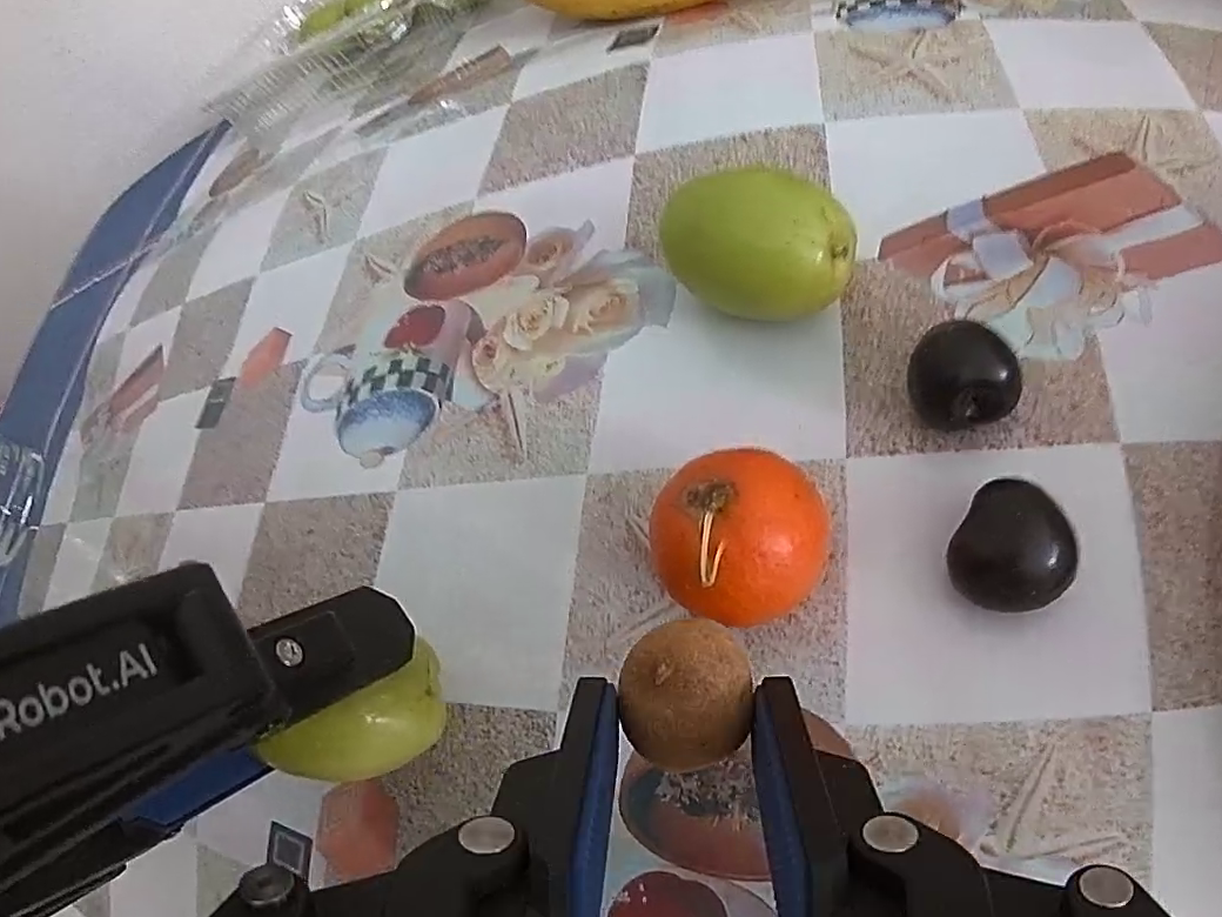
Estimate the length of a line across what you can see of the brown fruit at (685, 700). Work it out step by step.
True size ≈ 2.6 cm
Opposite edges: (685, 620), (685, 770)
Size in the image = 770 - 620 = 150 px
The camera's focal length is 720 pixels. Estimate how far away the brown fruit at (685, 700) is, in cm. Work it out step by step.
Distance = focal length × true size / size in the image = 720 × 2.6 / 150 = 12.5 cm
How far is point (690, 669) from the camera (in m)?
0.116
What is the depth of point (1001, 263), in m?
0.169
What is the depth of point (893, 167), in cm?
19.2
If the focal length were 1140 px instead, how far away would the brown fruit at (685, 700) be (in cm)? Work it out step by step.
Distance = focal length × true size / size in the image = 1140 × 2.6 / 150 = 19.8 cm
